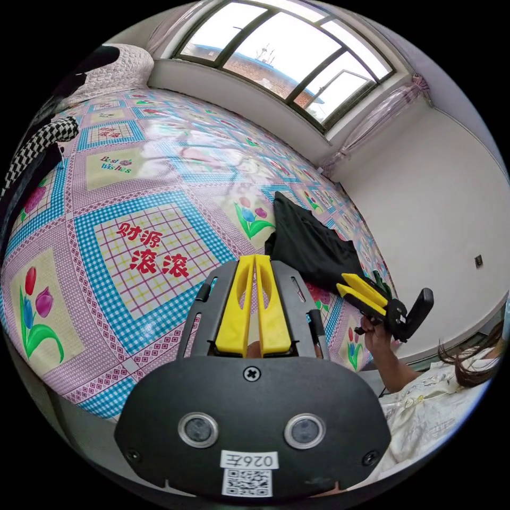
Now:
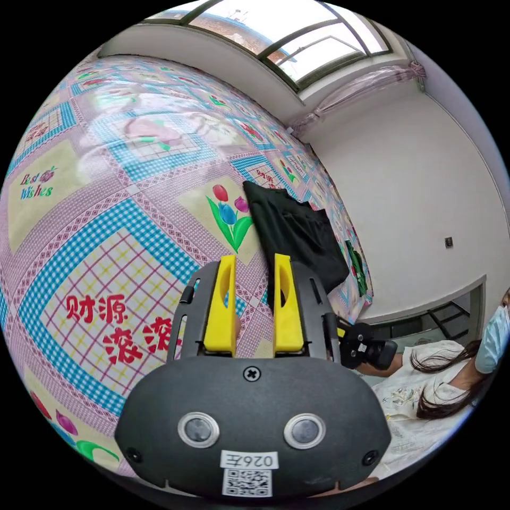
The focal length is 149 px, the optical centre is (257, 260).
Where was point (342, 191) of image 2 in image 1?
[371, 225]
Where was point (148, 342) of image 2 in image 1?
[164, 266]
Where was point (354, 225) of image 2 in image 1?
[384, 260]
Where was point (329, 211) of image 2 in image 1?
[356, 241]
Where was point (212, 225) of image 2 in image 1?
[234, 218]
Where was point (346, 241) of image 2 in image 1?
[373, 271]
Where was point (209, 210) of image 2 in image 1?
[234, 210]
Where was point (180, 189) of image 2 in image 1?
[216, 194]
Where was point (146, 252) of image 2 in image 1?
[185, 218]
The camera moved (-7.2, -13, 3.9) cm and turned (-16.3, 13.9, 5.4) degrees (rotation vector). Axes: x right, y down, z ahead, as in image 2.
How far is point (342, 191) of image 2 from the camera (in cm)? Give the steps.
In image 1: (371, 225)
Lens distortion: too large to triangulate
Depth ≈ 147.4 cm
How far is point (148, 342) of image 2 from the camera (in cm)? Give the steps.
In image 1: (164, 266)
Lens distortion: too large to triangulate
Depth ≈ 13.6 cm
